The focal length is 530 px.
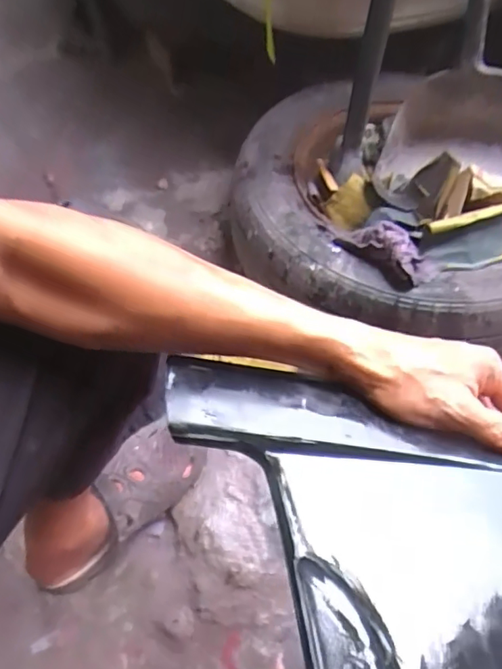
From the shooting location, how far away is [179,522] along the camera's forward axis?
704 millimetres

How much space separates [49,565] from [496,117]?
884 mm

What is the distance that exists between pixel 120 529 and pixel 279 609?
219 millimetres

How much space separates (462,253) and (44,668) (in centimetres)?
76.2

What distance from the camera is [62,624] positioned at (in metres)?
0.674

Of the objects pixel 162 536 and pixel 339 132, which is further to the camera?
pixel 339 132

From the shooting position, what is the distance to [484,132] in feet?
2.821

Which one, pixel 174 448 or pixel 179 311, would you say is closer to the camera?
pixel 179 311

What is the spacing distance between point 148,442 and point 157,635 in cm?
23.7

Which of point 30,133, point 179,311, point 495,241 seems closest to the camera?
point 179,311

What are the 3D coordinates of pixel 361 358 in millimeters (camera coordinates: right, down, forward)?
(74, 16, 353)

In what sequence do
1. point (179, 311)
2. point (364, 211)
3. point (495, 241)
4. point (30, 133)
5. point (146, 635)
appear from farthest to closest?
point (30, 133) > point (364, 211) > point (495, 241) > point (146, 635) > point (179, 311)

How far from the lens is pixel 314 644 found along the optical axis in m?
0.290

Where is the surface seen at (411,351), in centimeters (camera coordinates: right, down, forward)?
(11.0, 1.1, 36.6)

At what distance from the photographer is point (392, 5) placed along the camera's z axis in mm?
811

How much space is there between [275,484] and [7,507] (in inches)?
8.92

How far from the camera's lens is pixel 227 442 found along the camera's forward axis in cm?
34.7

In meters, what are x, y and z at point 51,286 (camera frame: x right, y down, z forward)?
(-0.127, -0.031, 0.339)

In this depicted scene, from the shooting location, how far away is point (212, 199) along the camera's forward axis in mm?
1053

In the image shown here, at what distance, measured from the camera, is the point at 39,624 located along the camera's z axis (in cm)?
67.0

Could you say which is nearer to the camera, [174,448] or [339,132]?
[174,448]

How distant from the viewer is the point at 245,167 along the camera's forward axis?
806mm

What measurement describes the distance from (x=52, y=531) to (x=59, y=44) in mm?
1275
